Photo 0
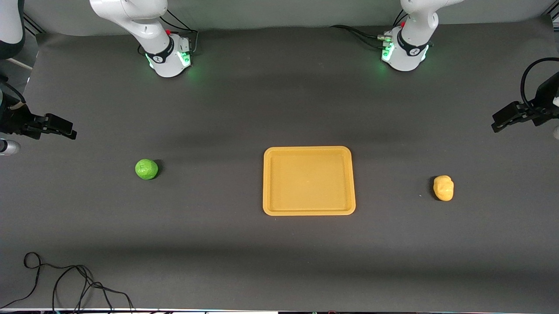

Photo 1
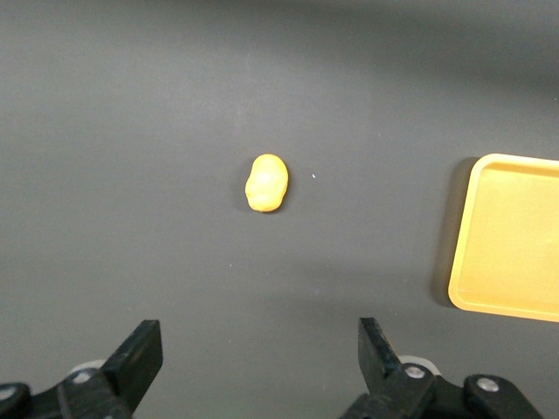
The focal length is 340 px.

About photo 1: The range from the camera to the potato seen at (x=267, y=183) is 21 inches.
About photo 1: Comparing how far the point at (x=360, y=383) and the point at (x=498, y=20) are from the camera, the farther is the point at (x=360, y=383).
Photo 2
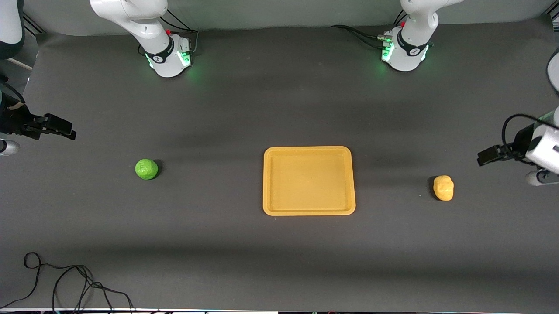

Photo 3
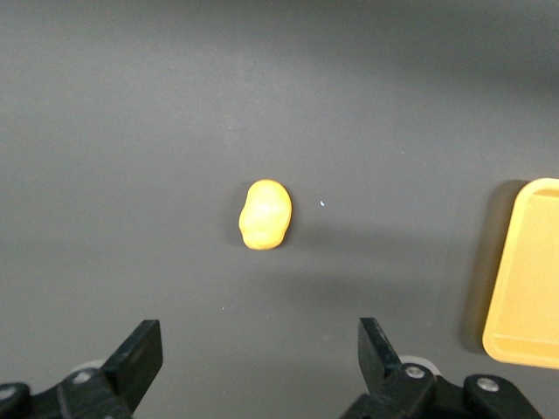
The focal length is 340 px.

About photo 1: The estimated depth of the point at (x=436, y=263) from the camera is 23 inches.
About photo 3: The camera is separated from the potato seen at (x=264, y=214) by 17 inches.
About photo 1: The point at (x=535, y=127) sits 22 inches from the camera.
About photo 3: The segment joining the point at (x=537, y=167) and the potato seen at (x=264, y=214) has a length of 15 inches.
